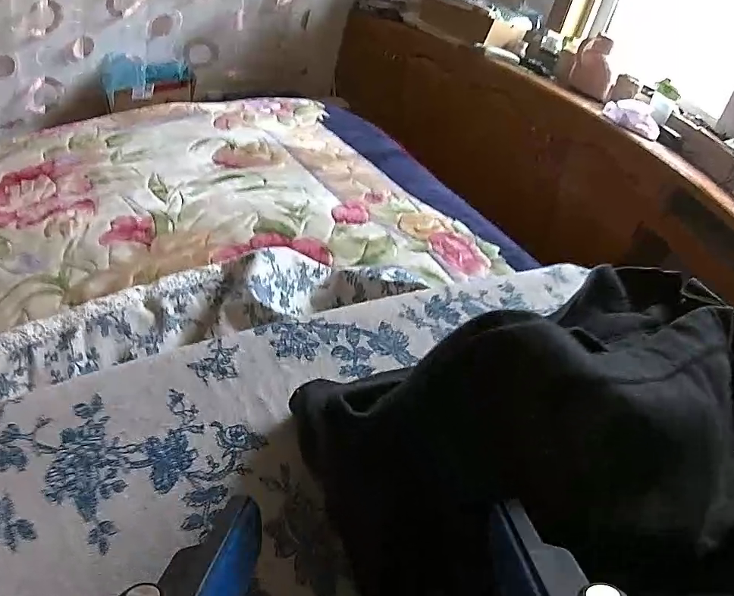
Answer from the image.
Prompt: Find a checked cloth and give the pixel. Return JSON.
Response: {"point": null}

Prompt: Is it the case that pixel x=53, y=366 is closer to the camera than pixel x=77, y=505? Return JSON.
Response: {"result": false}

Prompt: Where in the image can you see a black garment? Return JSON.
Response: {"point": [550, 443]}

Prompt: Point to the blue-flowered white cloth. Return JSON.
Response: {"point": [26, 480]}

